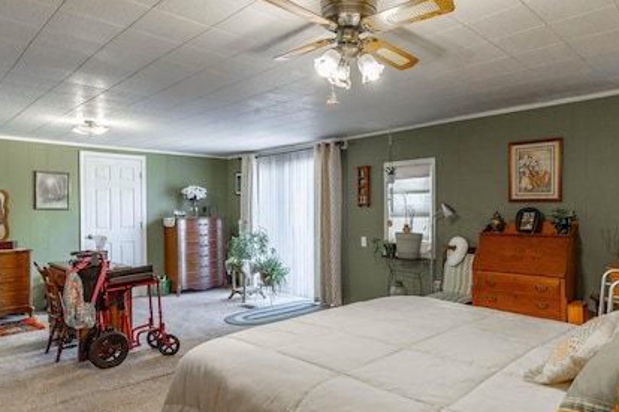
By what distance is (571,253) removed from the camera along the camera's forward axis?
13.0ft

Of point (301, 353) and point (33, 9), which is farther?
point (33, 9)

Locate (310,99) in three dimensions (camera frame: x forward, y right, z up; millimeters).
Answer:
(4142, 13, 974)

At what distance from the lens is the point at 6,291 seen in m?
5.65

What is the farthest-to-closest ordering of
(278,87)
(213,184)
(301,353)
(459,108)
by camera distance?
(213,184) → (459,108) → (278,87) → (301,353)

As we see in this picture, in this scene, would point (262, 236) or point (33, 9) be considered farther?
point (262, 236)

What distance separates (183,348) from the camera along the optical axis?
176 inches

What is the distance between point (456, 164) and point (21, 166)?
5.84 metres

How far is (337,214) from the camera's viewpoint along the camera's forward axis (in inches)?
246

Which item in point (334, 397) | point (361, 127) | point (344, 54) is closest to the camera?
point (334, 397)

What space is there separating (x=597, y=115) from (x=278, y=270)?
4.52 m

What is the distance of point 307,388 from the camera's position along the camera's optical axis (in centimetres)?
148

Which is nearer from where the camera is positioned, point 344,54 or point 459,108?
point 344,54

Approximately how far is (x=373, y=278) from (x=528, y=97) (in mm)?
2926

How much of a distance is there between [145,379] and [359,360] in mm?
2569

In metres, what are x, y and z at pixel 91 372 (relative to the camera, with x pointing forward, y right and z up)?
(3.81, -1.83, -1.41)

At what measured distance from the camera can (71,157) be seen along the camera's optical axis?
22.3 ft

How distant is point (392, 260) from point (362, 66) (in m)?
3.81

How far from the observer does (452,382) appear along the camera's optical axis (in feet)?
4.91

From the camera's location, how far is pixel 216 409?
167 centimetres

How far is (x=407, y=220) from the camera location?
218 inches

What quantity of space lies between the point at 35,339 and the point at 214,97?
10.8 feet

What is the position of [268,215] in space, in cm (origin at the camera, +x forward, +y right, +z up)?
(761, -68, -17)
